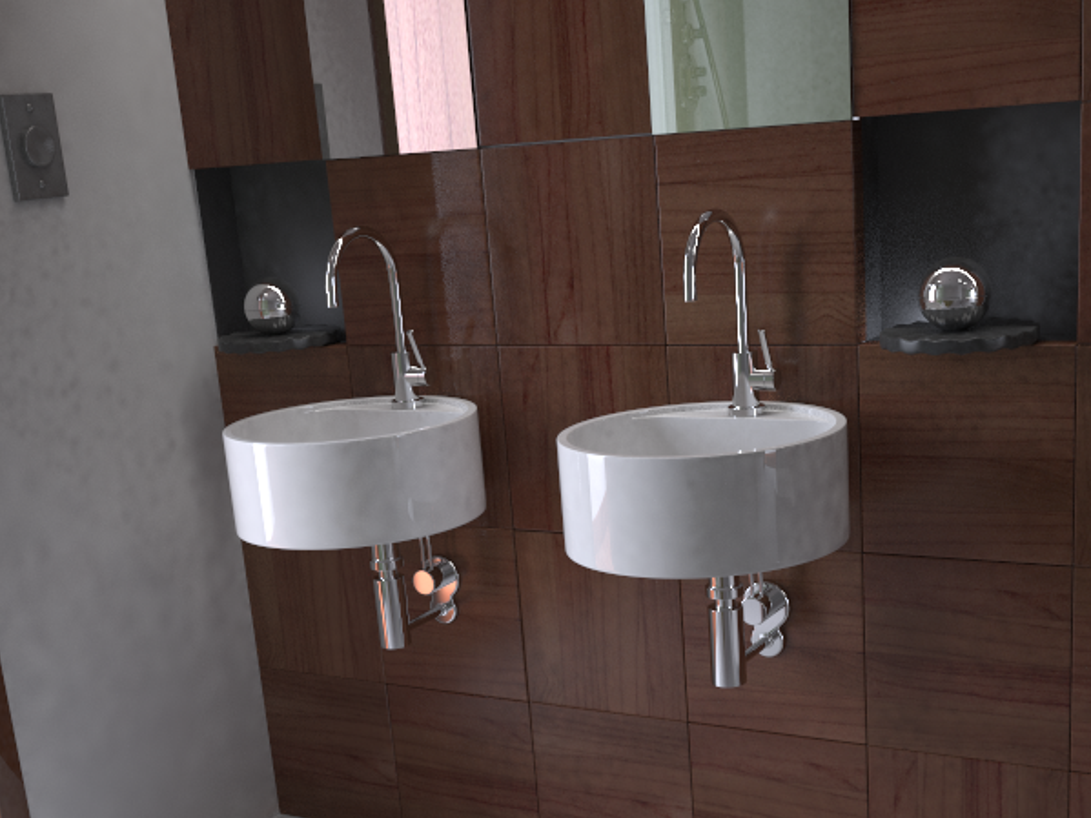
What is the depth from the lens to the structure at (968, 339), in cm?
230.5
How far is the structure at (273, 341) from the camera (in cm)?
293.6
